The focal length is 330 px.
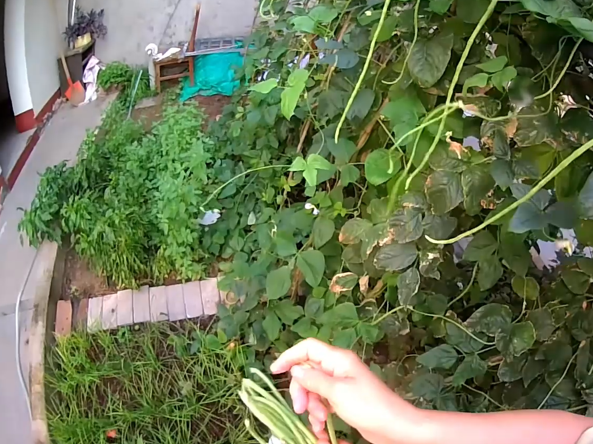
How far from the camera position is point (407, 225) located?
0.619m

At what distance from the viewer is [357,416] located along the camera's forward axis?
9.60 inches

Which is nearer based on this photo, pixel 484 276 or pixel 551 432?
pixel 551 432

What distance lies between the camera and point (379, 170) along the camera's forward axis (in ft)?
2.251

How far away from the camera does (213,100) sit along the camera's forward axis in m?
2.846

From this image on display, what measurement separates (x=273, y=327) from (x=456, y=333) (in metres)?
0.764

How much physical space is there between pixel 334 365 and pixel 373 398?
0.052 meters

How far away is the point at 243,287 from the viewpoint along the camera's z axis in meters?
1.371

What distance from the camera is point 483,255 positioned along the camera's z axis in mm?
594

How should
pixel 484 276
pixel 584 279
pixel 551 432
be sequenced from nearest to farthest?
pixel 551 432, pixel 584 279, pixel 484 276

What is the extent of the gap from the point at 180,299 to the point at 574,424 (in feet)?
5.329

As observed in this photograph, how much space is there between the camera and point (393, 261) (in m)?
0.677

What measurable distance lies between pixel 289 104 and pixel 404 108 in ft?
0.740

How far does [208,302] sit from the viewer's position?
1593mm

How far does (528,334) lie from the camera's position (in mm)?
481

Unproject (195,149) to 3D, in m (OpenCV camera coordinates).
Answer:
(-0.498, -0.353, 1.489)

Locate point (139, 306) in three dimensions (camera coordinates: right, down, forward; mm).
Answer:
(-836, 378, 1495)

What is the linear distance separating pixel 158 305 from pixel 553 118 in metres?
1.626

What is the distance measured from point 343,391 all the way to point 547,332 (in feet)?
1.602

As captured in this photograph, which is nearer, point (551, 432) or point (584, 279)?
point (551, 432)

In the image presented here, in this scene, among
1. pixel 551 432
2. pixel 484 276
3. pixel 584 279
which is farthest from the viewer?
pixel 484 276

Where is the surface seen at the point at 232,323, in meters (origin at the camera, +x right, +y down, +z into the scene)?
(-0.299, 0.428, 1.367)
